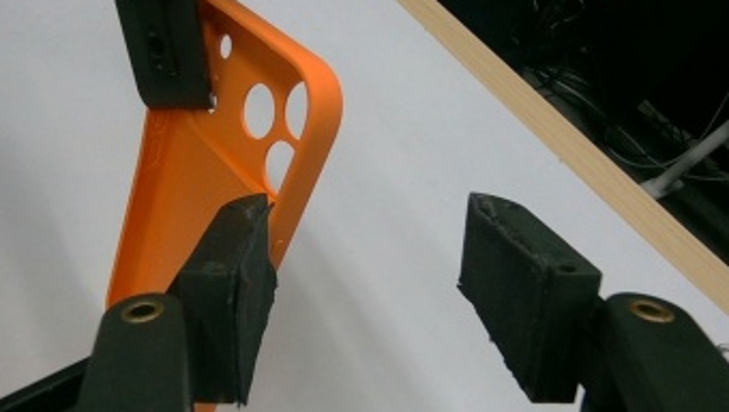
**Question:** For pixel 500,71 and the phone case @ 200,183, which is farther from the camera?
**Answer:** pixel 500,71

**Question:** Pixel 329,222 nearer to the lens than pixel 123,265? Answer yes or no.
**Answer:** no

**Question:** I want to know how far pixel 648,207 is from the camera.
**Answer:** approximately 18.2 inches

**Question:** How far off is pixel 573,410 from whoever took this picture?
**Answer:** approximately 10.8 inches

**Question:** Is pixel 219,290 more in the foreground than pixel 406,237? Answer yes or no.
**Answer:** yes

